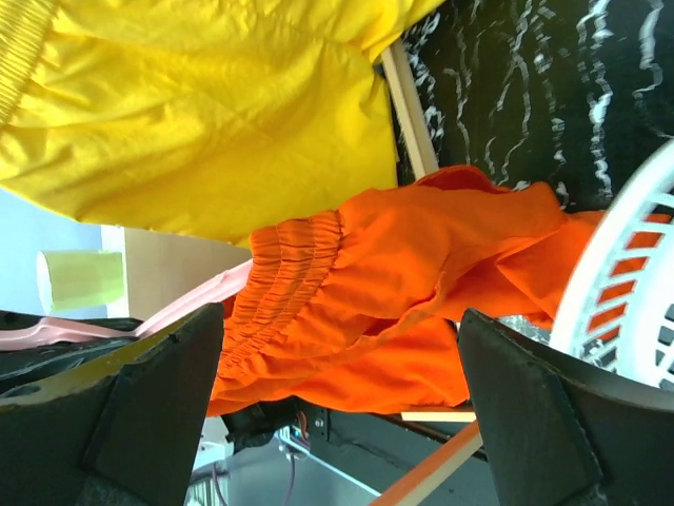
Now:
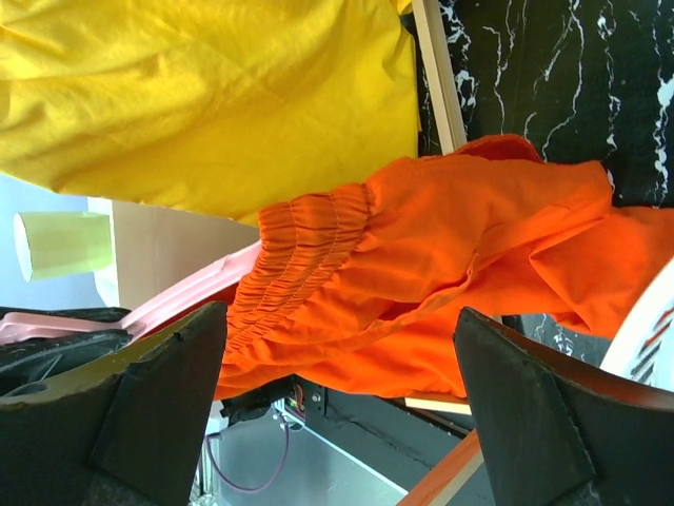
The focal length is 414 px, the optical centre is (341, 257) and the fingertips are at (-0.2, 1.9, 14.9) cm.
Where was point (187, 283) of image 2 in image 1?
[192, 294]
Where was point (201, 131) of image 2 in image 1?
[202, 166]
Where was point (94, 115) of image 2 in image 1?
[112, 153]
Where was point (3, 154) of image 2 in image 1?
[37, 188]
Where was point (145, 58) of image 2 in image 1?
[154, 106]
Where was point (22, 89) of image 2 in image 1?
[55, 134]
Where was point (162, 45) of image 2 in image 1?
[168, 96]
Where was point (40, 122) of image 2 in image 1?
[68, 161]
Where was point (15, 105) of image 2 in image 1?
[49, 148]
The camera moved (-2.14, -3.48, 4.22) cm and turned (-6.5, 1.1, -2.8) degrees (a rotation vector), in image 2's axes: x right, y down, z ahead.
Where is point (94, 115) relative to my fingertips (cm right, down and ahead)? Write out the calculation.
In image 1: (112, 153)
Lens distortion: small
Corrected for the turn = (112, 153) rotated by (6.5, -1.1, 2.8) degrees = (99, 88)
Shift in y = 88 - 115 = -27 px
Pixels from centre = 88 - 257 = -169 px
Depth = (focal length * move down - pixels from centre * move ahead) / shift = (414 * (-3.48) - (-169) * 4.22) / (-27) = (-1440.72 - (-713.18)) / (-27) = -727.54 / (-27) = 26.9 cm
Right of the camera: about -16.3 cm
Down from the camera: about -9.4 cm
Offset = (right, down, depth) - fingertips = (-16.3, -9.4, 26.9) - (-0.2, 1.9, 14.9) = (-16.1, -11.3, 12.0) cm
Between the fingers? no
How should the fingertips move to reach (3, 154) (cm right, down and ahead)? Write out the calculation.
In image 1: (37, 188)
Lens distortion: small
Corrected for the turn = (37, 188) rotated by (6.5, -1.1, 2.8) degrees = (21, 121)
Shift in y = 121 - 154 = -33 px
Pixels from centre = 121 - 257 = -136 px
Depth = (focal length * move down - pixels from centre * move ahead) / shift = (414 * (-3.48) - (-136) * 4.22) / (-33) = (-1440.72 - (-573.92)) / (-33) = -866.8 / (-33) = 26.3 cm
Right of the camera: about -21.8 cm
Down from the camera: about -6.6 cm
Offset = (right, down, depth) - fingertips = (-21.8, -6.6, 26.3) - (-0.2, 1.9, 14.9) = (-21.6, -8.5, 11.4) cm
Between the fingers? no
